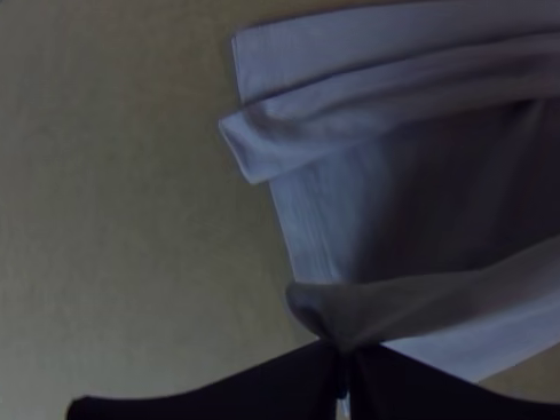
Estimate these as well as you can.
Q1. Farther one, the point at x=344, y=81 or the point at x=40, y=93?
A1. The point at x=40, y=93

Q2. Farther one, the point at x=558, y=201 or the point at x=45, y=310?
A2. The point at x=45, y=310

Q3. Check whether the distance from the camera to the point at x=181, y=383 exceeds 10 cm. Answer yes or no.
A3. Yes

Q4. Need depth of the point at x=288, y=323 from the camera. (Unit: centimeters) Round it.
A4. About 21 cm

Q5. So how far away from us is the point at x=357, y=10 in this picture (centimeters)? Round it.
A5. About 23 cm

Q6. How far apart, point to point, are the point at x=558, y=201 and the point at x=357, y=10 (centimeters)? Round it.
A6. About 17 cm

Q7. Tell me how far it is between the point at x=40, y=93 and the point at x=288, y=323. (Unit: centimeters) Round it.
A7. About 25 cm

